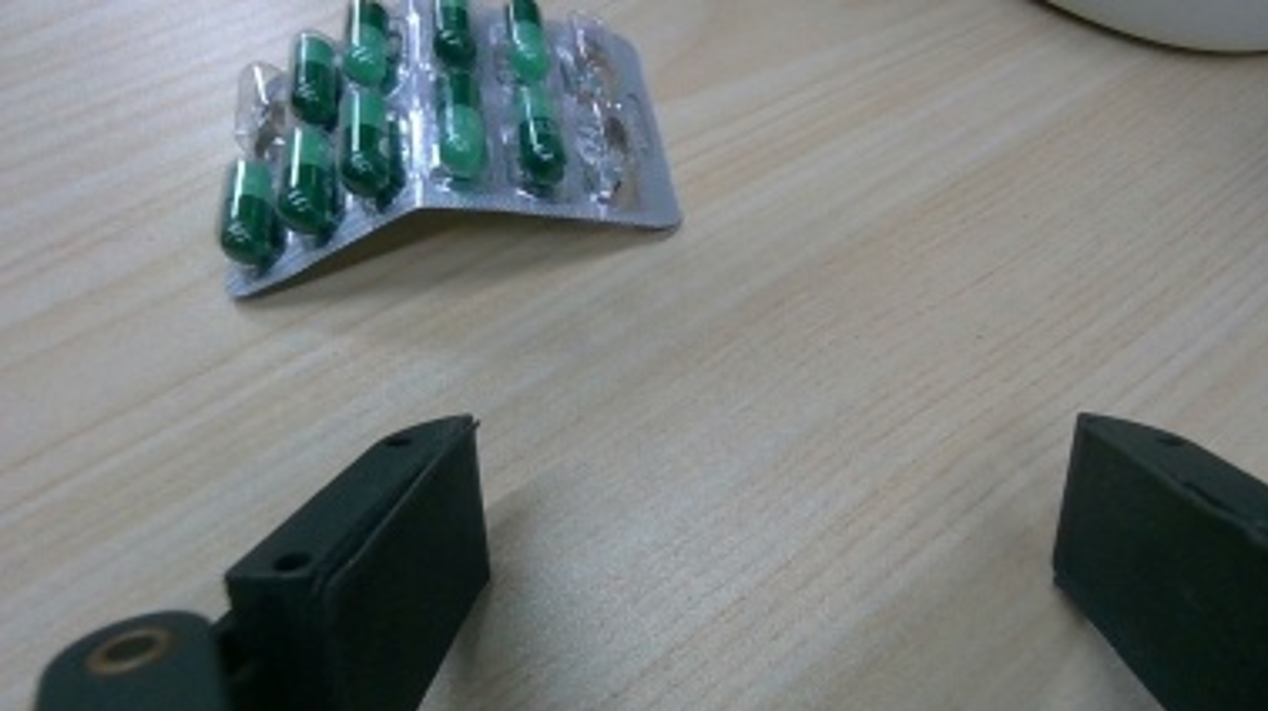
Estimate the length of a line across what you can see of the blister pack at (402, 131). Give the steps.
True size: about 7.9 cm
Edge pixels: (239, 158), (647, 92)
Size in the image = sqrt((647 - 239)^2 + (158 - 92)^2) = 413 px
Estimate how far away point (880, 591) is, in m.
0.104
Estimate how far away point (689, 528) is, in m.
0.108
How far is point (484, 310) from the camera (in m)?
0.126
